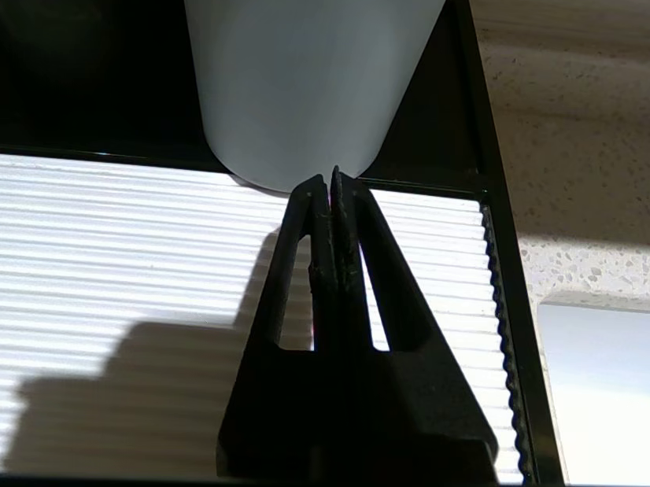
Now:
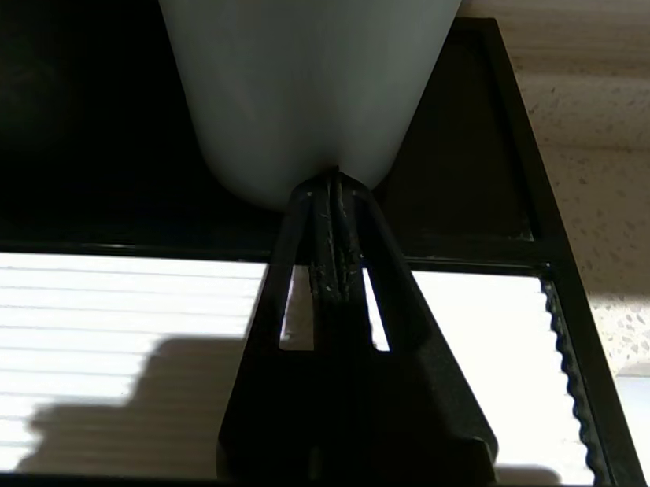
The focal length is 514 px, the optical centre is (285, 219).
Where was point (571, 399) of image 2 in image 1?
[491, 288]
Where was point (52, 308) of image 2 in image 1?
[94, 201]
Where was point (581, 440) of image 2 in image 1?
[494, 316]
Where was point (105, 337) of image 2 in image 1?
[136, 224]
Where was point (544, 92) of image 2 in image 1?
[507, 61]
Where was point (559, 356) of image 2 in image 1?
[485, 259]
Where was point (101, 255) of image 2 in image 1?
[131, 164]
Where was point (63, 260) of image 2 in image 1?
[101, 166]
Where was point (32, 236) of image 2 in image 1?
[75, 146]
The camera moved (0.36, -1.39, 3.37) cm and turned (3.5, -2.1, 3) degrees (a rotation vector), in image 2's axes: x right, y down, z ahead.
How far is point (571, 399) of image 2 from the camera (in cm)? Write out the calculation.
Match in image 1: (491, 288)
Lens distortion: small
With the camera's turn undone = (491, 288) rotated by (-3.5, 2.1, -3) degrees = (520, 310)
Shift in y = 310 - 399 = -89 px
Pixels from centre = 310 - 219 = 91 px
Depth = (focal length * move down - pixels from centre * move ahead) / shift = (514 * (-1.39) - 91 * 3.37) / (-89) = (-714.46 - 306.67) / (-89) = -1021.13 / (-89) = 11.5 cm
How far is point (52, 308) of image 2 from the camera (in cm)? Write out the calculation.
Match in image 1: (94, 201)
Lens distortion: small
With the camera's turn undone = (94, 201) rotated by (-3.5, 2.1, -3) degrees = (115, 242)
Shift in y = 242 - 308 = -66 px
Pixels from centre = 242 - 219 = 23 px
Depth = (focal length * move down - pixels from centre * move ahead) / shift = (514 * (-1.39) - 23 * 3.37) / (-66) = (-714.46 - 77.51) / (-66) = -791.97 / (-66) = 12.0 cm
